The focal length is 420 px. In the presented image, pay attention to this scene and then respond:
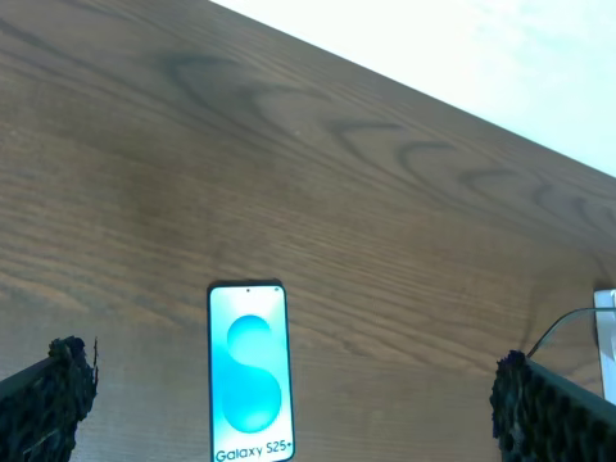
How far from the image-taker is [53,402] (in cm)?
8.2

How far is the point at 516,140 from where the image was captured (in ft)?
2.04

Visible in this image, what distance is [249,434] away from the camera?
36.0 centimetres

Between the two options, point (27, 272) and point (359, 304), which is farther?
point (359, 304)

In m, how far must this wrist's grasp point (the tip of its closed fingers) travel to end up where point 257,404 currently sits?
0.30

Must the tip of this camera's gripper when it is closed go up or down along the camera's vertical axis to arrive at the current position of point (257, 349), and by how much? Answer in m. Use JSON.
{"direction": "down", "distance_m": 0.075}

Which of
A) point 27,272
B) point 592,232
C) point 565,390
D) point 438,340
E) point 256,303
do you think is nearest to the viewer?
point 565,390

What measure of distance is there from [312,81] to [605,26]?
307 millimetres

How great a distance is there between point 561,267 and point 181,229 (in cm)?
52.5

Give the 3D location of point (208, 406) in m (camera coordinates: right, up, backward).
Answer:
(-0.087, -0.152, -0.358)

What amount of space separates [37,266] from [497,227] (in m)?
0.53

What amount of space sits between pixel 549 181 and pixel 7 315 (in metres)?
0.69

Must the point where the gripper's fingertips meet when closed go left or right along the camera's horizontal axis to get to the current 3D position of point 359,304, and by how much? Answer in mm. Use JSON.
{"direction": "right", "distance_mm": 59}

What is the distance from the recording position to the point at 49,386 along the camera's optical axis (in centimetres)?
8.1

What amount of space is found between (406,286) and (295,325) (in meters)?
0.14

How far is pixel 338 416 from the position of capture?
406 millimetres

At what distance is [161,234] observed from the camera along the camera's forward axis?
1.230ft

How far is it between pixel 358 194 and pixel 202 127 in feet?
0.61

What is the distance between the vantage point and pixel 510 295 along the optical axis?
0.54 meters

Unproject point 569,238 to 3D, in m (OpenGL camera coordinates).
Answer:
(0.383, -0.010, -0.622)

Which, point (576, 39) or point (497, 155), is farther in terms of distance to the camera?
point (497, 155)

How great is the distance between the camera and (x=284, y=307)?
0.40 m

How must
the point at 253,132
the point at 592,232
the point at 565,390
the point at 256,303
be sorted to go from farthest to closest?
1. the point at 592,232
2. the point at 253,132
3. the point at 256,303
4. the point at 565,390

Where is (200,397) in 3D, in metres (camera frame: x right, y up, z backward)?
(-0.093, -0.144, -0.358)

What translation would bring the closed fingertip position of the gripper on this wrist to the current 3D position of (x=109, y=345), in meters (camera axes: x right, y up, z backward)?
(-0.159, -0.061, -0.241)

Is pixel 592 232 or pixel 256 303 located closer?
pixel 256 303

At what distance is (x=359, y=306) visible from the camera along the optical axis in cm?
44.4
